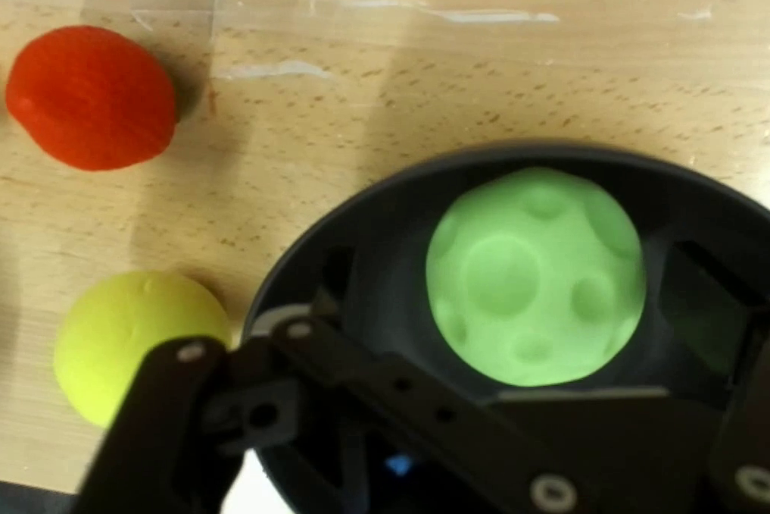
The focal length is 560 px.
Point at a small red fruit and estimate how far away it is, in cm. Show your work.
Pixel: (90, 99)
Endpoints: (66, 163), (121, 34)
Apparent size = √((121 - 66)² + (163 - 34)²) = 140 px
True size ≈ 4.1 cm
Distance from the camera = focal length · true size / apparent size = 560 · 4.1 / 140 = 16.4 cm
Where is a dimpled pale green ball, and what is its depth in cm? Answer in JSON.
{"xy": [536, 279], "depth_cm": 14.4}
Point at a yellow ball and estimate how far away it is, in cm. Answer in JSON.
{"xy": [129, 324], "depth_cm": 18.7}
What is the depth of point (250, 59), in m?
0.187
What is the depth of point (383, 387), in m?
0.086
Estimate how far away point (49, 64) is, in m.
0.148
